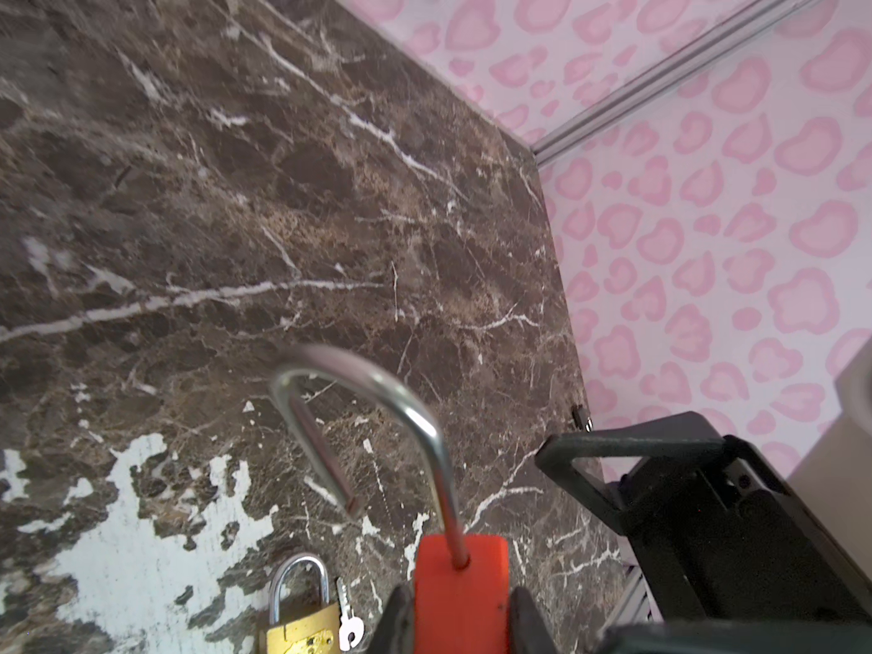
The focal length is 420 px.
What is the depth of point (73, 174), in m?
0.218
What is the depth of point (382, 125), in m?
0.425
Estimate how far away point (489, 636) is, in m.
0.083
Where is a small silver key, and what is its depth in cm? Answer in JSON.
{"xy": [351, 625], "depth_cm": 28.6}
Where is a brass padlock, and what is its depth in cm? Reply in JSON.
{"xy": [301, 645], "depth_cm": 24.2}
